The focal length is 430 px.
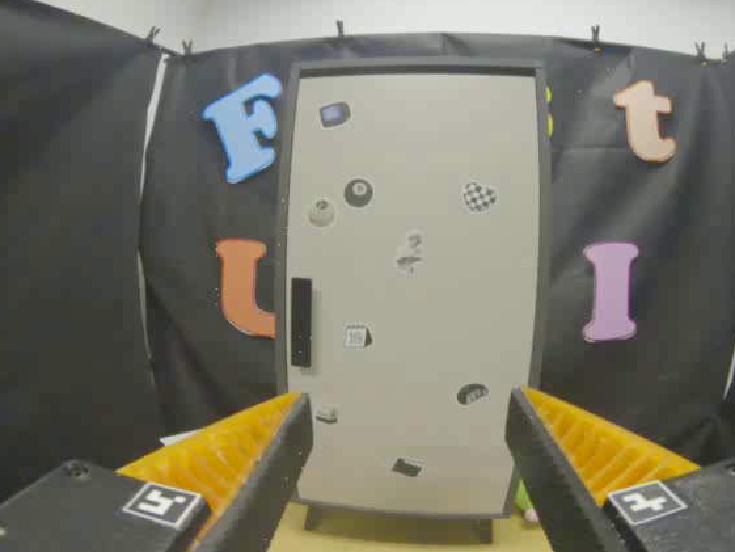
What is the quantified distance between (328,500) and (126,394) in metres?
0.90

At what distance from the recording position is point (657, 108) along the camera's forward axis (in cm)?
94.3

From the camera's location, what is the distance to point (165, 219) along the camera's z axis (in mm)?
1318

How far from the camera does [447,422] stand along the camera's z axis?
600mm

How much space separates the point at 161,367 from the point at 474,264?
3.903 ft

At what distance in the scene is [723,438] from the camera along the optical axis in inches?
33.45

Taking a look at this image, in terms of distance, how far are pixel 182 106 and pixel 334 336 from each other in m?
1.23

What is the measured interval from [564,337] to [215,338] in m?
1.02

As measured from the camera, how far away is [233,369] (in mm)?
1265

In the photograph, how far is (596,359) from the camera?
101.9 centimetres

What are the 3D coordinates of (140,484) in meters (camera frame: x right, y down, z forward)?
(-0.053, 0.057, 0.079)

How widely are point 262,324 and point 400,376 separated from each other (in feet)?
2.39

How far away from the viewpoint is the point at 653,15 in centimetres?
104.4

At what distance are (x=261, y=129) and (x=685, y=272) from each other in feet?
4.49

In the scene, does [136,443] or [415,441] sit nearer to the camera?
[415,441]

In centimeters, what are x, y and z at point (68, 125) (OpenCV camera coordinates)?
(-94.6, -50.6, 102.1)

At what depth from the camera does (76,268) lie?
1099 mm

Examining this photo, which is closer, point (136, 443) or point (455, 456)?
point (455, 456)

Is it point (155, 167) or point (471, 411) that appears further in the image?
point (155, 167)

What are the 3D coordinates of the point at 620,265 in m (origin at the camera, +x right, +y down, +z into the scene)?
(0.665, -0.020, 0.996)

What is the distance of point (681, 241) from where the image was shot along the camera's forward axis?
3.116 ft
